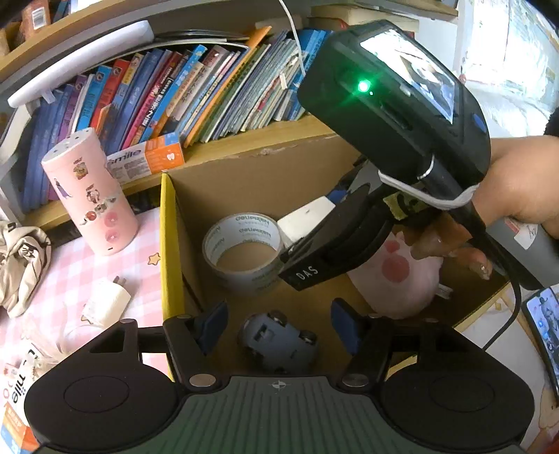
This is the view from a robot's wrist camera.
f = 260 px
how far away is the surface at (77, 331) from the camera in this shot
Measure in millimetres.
232 millimetres.
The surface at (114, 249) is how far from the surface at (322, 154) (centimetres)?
29.5 centimetres.
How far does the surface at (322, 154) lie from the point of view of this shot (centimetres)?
26.2 centimetres.
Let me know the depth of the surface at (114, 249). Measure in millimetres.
308 millimetres.
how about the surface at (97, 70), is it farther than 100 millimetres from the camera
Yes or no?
Yes.
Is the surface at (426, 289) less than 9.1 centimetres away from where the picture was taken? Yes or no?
No.
